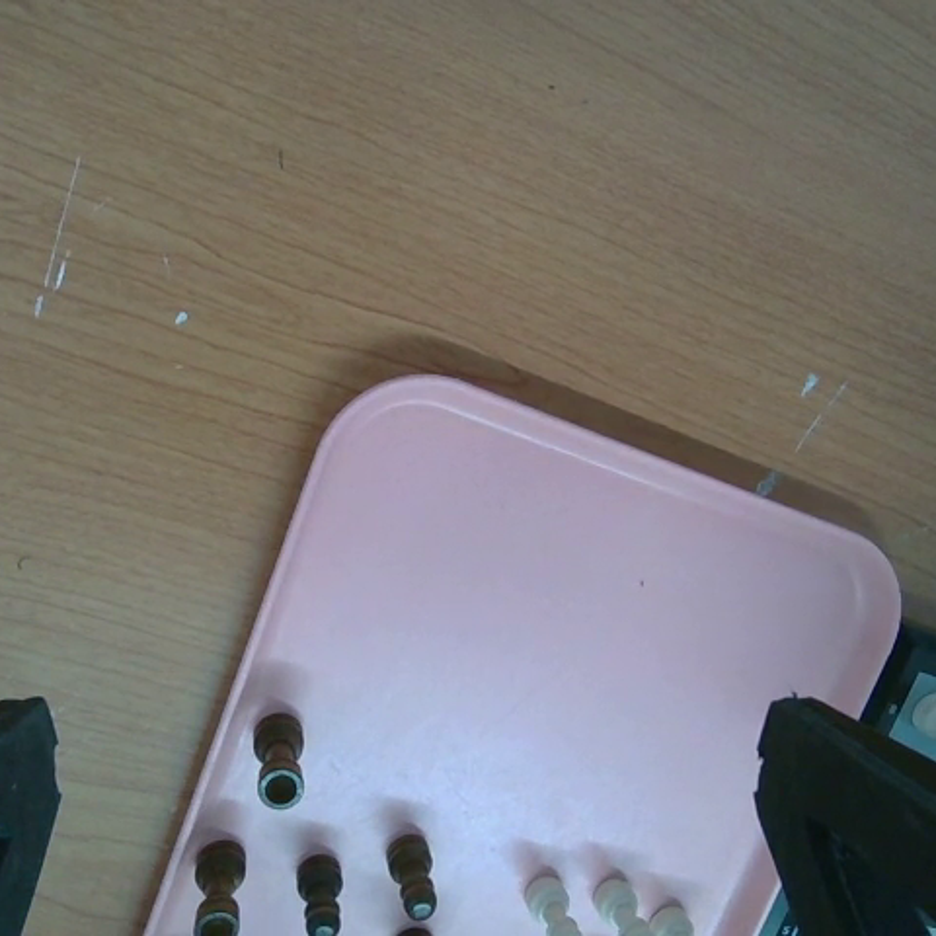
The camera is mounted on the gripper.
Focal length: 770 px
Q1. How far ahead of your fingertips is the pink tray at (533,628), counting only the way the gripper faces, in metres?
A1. 0.143 m.

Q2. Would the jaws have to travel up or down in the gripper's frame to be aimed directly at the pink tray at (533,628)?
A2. Down.

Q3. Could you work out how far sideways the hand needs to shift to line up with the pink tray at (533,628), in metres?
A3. Right 0.043 m.

